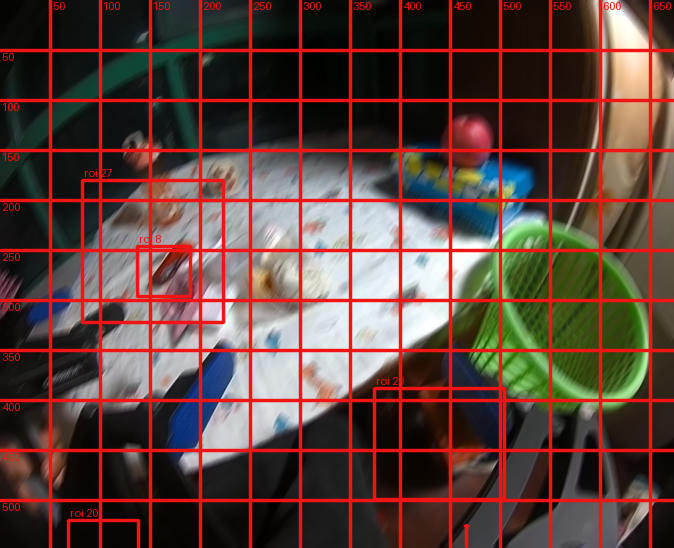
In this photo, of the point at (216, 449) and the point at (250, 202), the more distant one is the point at (250, 202).
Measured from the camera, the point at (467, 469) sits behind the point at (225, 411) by 143 mm.
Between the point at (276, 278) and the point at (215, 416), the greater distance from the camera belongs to the point at (276, 278).
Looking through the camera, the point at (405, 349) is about 247 mm away.
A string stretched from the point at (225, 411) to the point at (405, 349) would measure 193 mm.
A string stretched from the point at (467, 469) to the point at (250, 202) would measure 724 mm.
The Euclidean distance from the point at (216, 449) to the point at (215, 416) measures 35 mm.
